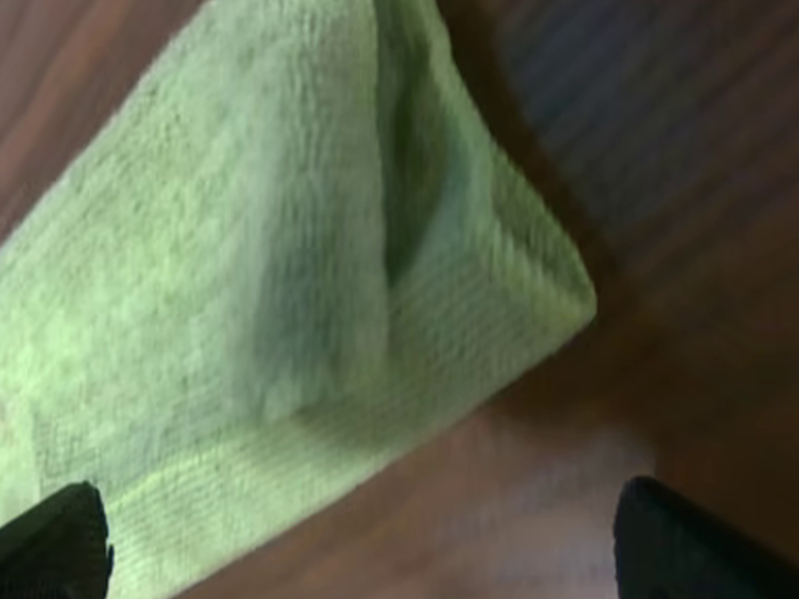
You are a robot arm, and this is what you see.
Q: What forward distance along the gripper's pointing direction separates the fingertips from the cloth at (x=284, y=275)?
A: Roughly 37 mm.
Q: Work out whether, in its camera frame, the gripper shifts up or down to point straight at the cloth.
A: Head up to aim at the cloth.
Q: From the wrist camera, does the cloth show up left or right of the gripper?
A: Left, I think.
